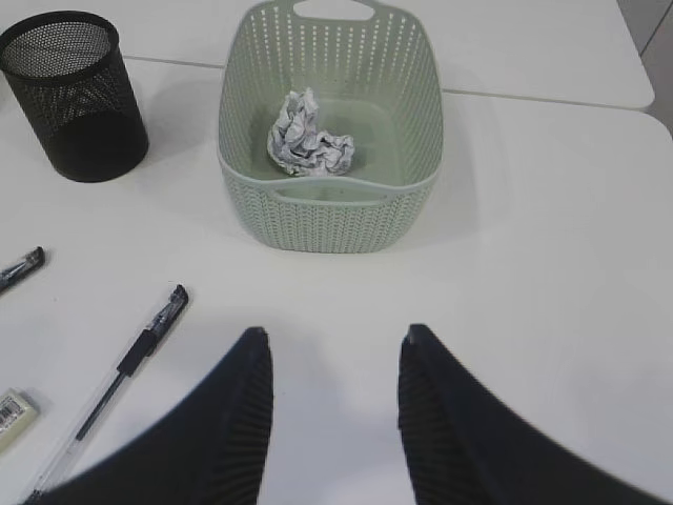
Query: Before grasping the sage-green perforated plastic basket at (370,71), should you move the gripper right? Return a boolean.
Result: true
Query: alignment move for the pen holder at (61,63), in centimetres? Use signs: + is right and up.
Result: -21.0, 2.4
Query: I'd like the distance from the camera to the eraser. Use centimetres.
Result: 30.1
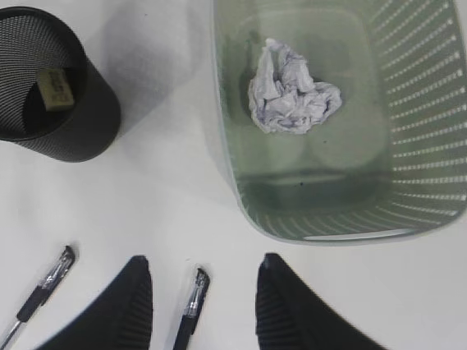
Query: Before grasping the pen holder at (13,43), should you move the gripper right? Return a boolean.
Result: false
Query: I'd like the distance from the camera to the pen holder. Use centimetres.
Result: 27.3
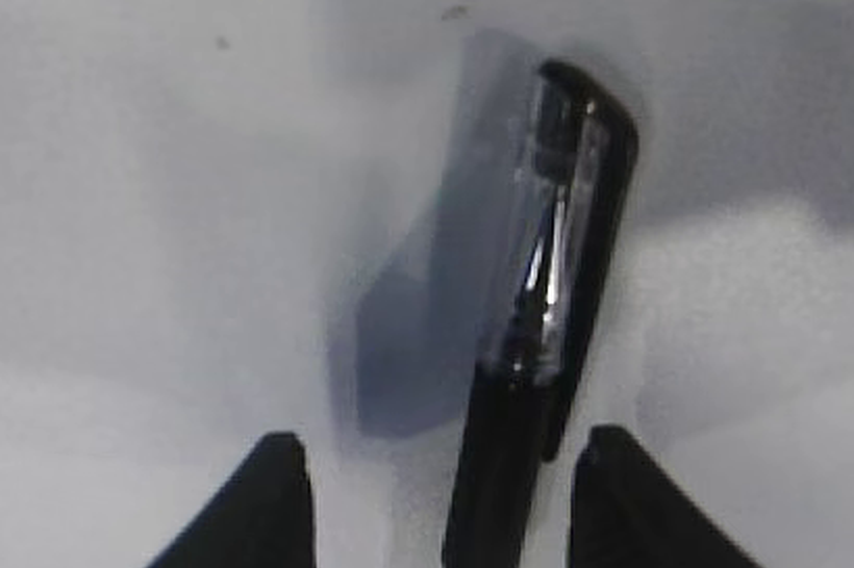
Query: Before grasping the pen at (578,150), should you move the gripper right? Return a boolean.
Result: true
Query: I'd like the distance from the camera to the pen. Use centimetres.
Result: 11.1
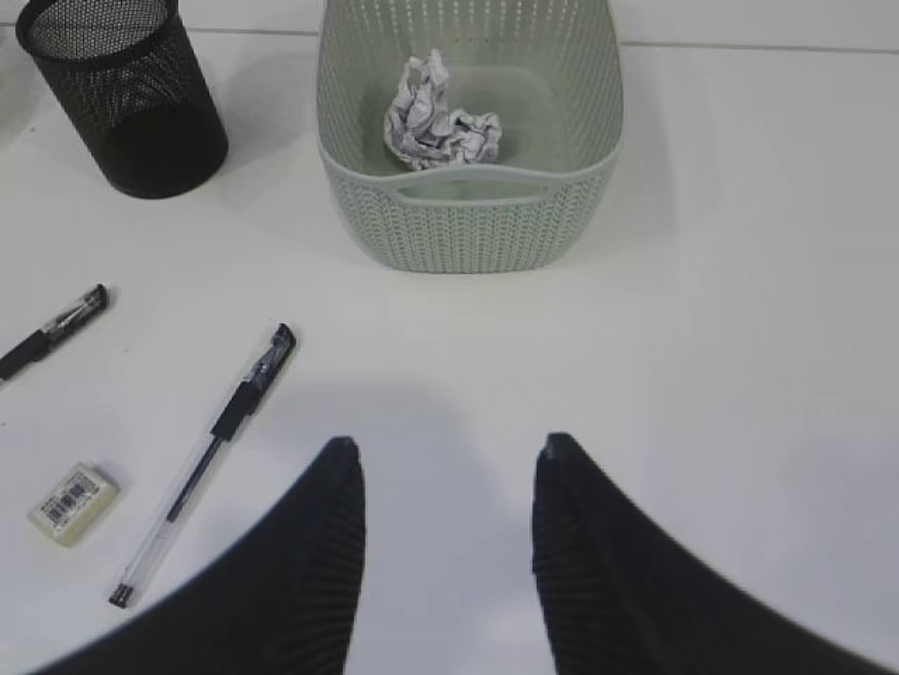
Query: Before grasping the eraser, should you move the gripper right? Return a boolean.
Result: false
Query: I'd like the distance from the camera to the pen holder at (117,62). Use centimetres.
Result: 35.0
